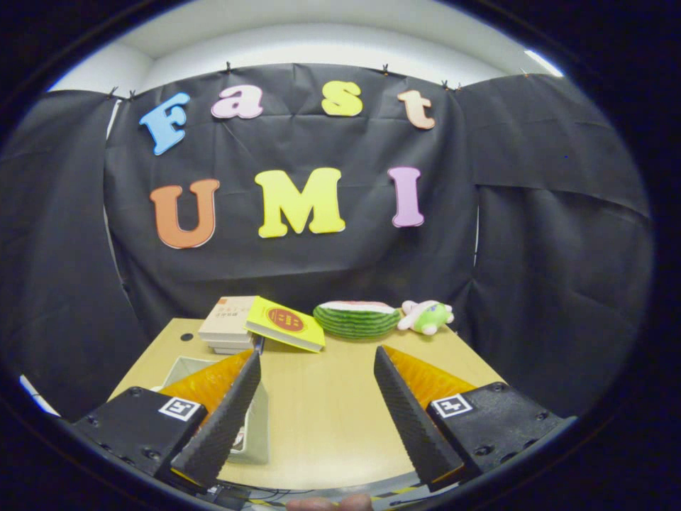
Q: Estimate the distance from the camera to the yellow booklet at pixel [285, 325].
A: The yellow booklet at pixel [285, 325] lies at roughly 68.6 centimetres from the camera.
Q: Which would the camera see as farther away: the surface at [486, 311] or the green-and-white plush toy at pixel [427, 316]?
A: Of the surface at [486, 311] and the green-and-white plush toy at pixel [427, 316], the one farther from the camera is the surface at [486, 311].
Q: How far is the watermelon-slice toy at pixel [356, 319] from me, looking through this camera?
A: The depth at the watermelon-slice toy at pixel [356, 319] is 71.9 centimetres.
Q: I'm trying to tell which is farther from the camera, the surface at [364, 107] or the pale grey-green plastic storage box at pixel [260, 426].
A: Of the surface at [364, 107] and the pale grey-green plastic storage box at pixel [260, 426], the one sitting further away is the surface at [364, 107].
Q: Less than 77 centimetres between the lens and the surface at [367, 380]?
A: yes
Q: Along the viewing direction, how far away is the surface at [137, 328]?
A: As far as I can tell, the surface at [137, 328] is 84.2 centimetres from the camera.
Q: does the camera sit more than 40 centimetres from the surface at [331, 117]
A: yes
